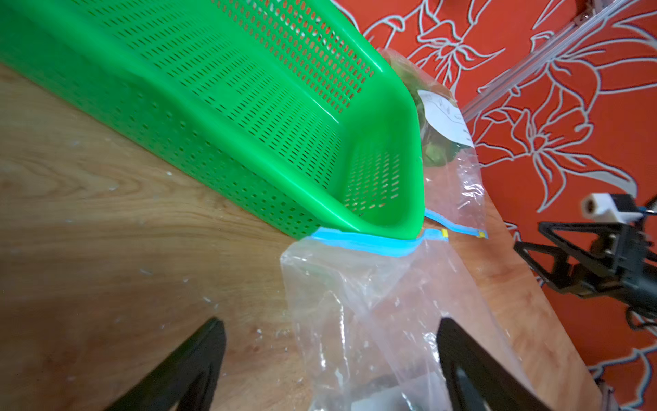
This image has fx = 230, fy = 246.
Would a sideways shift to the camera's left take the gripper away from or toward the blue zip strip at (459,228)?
away from

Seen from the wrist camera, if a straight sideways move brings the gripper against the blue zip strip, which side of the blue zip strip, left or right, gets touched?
left

